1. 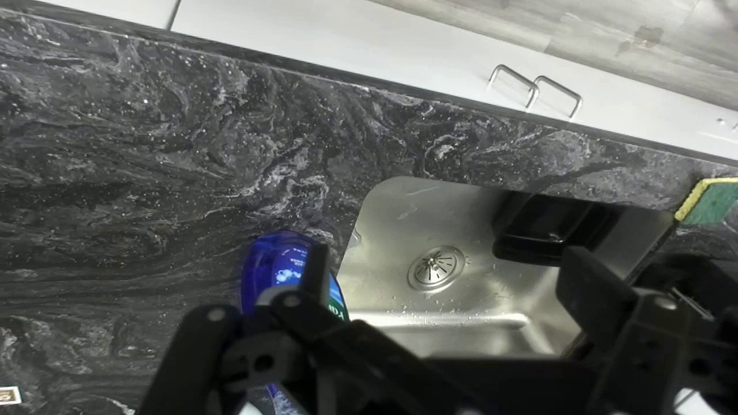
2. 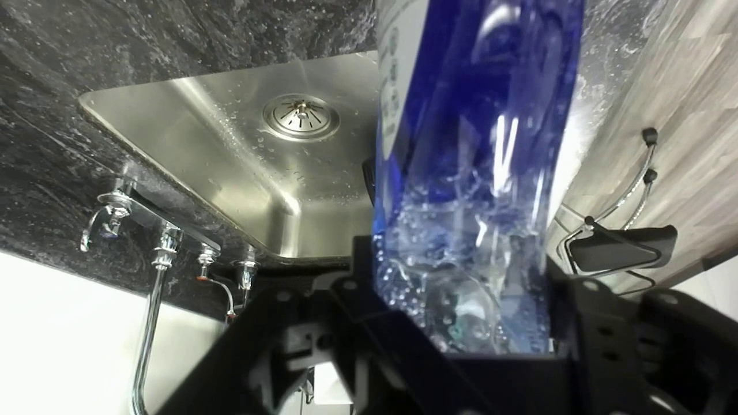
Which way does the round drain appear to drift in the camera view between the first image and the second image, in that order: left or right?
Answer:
left
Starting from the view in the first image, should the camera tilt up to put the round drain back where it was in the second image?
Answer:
no
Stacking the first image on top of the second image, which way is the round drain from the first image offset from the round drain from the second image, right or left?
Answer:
right
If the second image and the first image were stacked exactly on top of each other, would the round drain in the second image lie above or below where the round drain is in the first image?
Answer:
above
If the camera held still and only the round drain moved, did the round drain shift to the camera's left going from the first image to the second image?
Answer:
yes
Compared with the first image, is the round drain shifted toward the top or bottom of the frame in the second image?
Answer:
top
